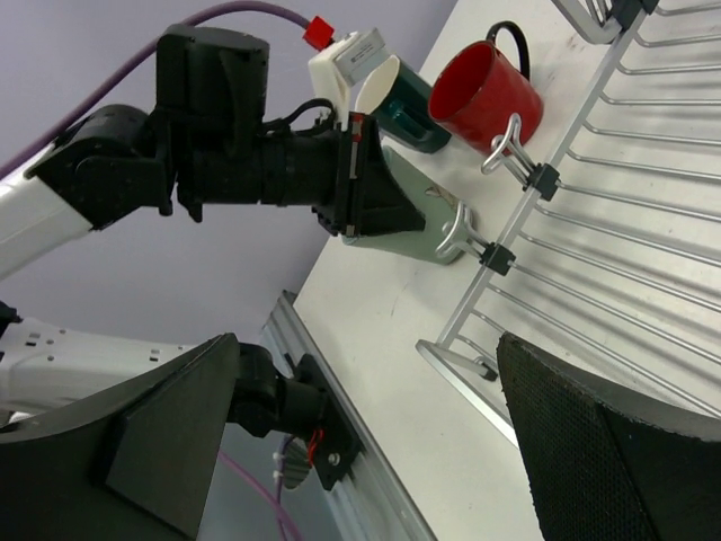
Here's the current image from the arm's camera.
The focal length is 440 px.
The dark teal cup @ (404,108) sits 51.0 cm from the camera.
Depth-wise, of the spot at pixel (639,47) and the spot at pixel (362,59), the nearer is the spot at pixel (362,59).
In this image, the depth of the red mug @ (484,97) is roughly 40.7 cm.
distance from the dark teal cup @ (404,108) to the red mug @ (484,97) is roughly 12.5 cm
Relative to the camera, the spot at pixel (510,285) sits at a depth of 40.1 cm.
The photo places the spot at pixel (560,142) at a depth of 32.4 cm.
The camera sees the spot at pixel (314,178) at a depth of 34.4 cm.
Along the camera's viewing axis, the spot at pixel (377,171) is 36.0 cm out.
